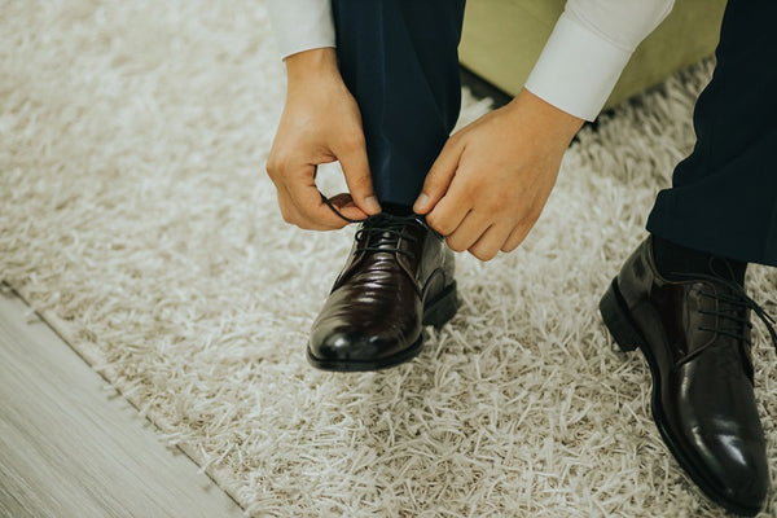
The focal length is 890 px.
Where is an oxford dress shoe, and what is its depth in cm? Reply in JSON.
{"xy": [385, 297], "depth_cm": 74.1}
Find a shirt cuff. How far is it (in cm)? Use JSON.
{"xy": [576, 69], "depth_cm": 68.4}
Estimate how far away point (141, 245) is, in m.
0.94
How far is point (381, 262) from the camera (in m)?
0.76
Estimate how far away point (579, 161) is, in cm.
100.7
